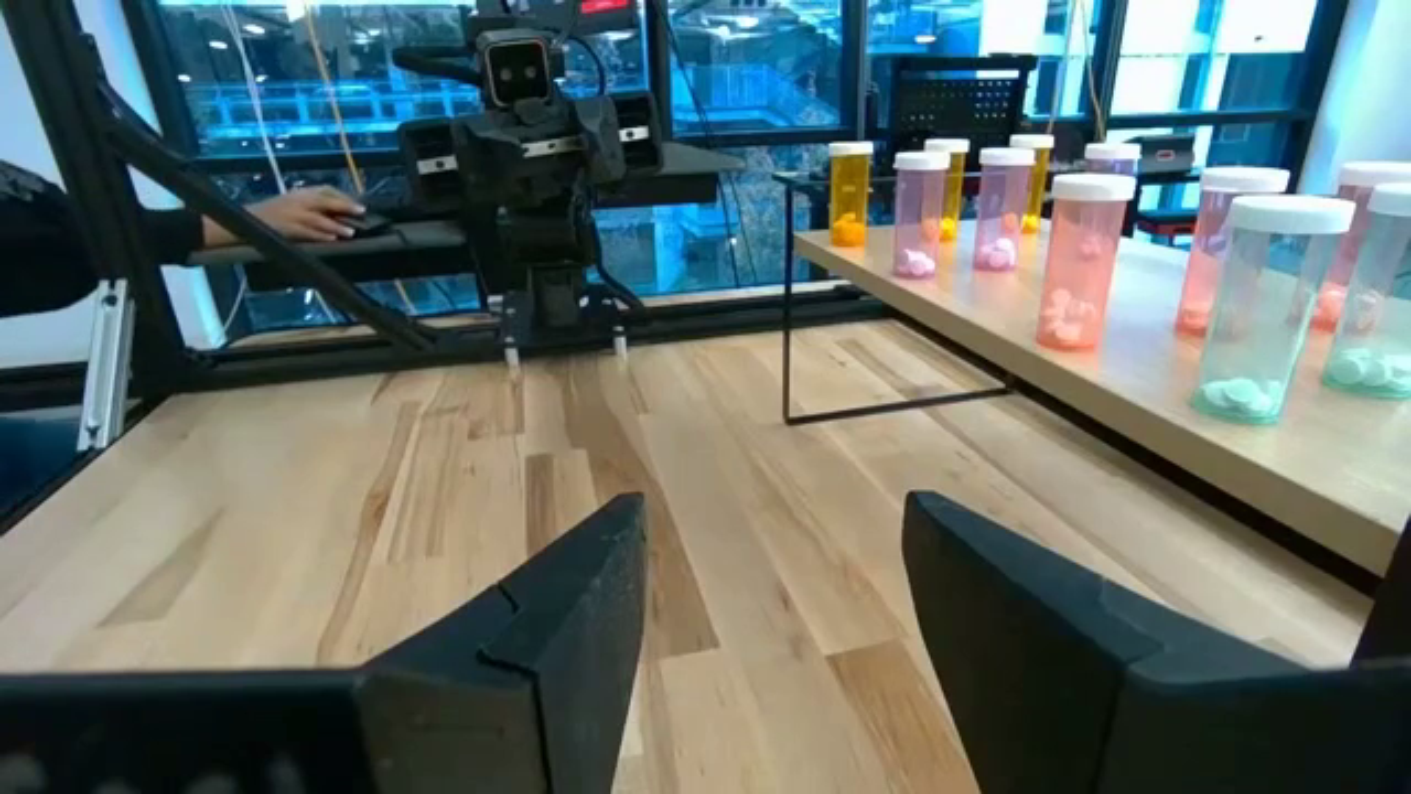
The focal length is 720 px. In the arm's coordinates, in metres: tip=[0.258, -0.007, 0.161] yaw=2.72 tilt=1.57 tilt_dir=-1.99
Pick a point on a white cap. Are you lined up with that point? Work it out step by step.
White cap: pixel (1290, 219)
Spot straight below the gripper: below the picture
Error right in the picture ≈ 0.153 m
Error up in the picture ≈ 0.113 m
Picture right, in the arm's axes = (cos(yaw), sin(yaw)) = (cos(2.72), sin(2.72)) = (-0.912, 0.409)
Picture up, in the arm's axes = (-sin(yaw), cos(yaw)) = (-0.409, -0.912)
Move = error right × picture right + error up × picture up = 0.153 × (-0.912, 0.409) + 0.113 × (-0.409, -0.912) = (-0.186, -0.040) m
New position = tip + move = (0.258, -0.007) + (-0.186, -0.040) = (0.072, -0.047) m
Distance to move = √((-0.186)² + (-0.040)²) = 0.190 m
Lined up (within 0.02 m)? 0.190 ≥ 0.02, so no
